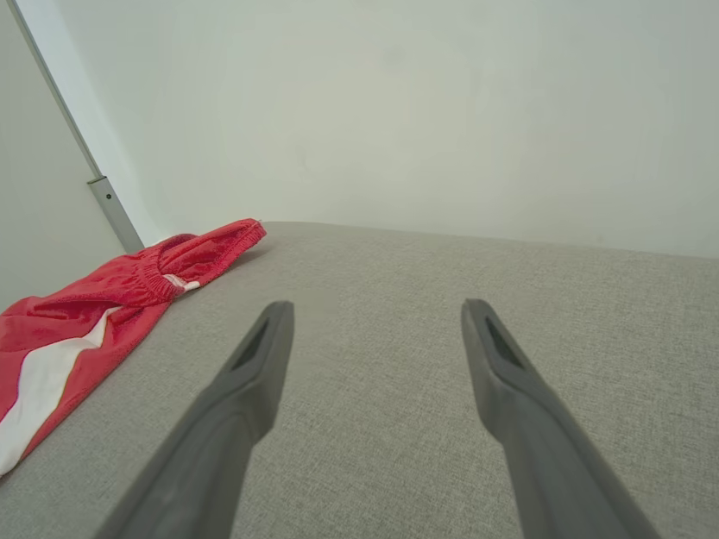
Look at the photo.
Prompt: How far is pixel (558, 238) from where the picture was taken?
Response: 19.8in

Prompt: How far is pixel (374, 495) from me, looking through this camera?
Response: 7.4in

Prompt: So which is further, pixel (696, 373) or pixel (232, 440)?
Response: pixel (696, 373)

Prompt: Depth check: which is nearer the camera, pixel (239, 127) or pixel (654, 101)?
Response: pixel (654, 101)

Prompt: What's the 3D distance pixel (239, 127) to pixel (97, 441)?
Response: 22.9in

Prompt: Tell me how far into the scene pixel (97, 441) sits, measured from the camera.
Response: 10.6in

